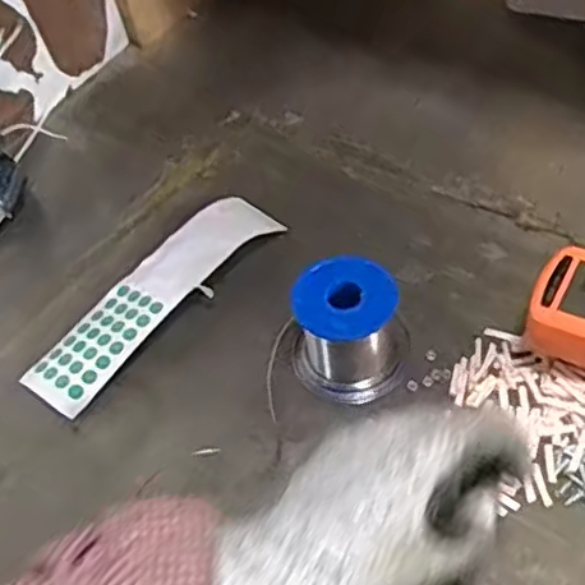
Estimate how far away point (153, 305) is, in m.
0.55
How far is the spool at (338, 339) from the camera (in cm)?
50.0
